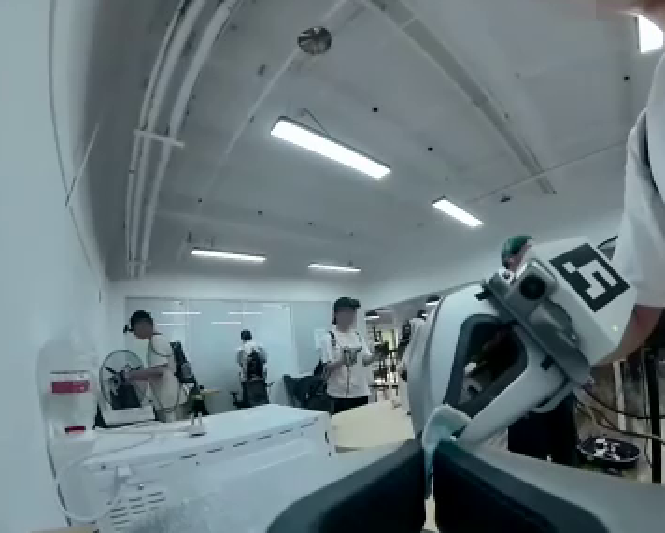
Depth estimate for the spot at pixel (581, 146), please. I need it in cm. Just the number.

293.9

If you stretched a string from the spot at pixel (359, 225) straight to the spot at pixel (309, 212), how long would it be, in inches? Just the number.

45.3

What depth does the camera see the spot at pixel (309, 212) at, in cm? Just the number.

545.3

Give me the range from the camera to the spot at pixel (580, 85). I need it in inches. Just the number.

81.9

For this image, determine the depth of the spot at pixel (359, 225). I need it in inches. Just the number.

237.0

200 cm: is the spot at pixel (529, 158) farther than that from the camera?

yes

